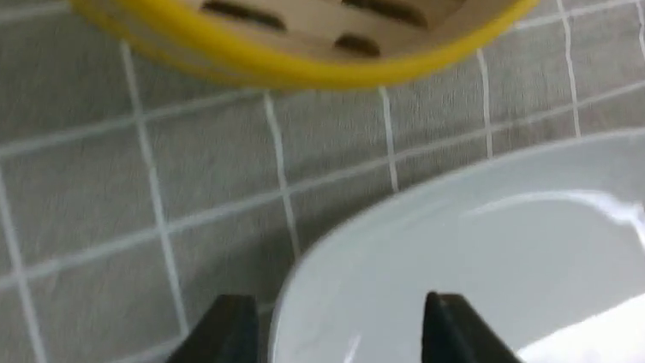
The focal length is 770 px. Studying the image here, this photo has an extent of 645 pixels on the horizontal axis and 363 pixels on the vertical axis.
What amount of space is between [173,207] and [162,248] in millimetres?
15

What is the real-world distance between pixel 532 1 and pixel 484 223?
0.105m

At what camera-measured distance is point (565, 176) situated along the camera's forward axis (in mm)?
345

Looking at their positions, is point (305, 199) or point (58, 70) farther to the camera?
point (305, 199)

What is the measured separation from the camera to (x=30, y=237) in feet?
0.846

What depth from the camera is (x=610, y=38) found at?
1.192 ft

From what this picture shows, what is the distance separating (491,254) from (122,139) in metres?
0.161

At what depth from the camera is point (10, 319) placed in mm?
258

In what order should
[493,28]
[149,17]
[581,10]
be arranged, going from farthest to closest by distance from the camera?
[581,10], [493,28], [149,17]

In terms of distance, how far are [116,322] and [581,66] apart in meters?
0.232

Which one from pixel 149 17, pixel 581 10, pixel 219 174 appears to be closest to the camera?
pixel 149 17

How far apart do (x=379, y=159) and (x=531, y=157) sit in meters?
0.066

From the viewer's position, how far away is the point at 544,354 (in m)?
0.352

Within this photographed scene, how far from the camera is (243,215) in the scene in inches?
11.43

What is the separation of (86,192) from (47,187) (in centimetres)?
1.3

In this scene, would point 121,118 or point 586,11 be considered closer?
point 121,118

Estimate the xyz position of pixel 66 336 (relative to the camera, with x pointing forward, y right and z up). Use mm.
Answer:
(267, -87, -53)

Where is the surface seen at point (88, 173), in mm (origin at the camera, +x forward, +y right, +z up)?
(263, -80, 3)

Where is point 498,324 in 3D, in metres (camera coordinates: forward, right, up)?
(0.338, 0.075, -0.062)

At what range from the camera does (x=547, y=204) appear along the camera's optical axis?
13.49 inches

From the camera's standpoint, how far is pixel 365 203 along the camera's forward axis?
0.313 meters

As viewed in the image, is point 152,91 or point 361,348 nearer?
point 152,91

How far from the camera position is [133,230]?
273mm
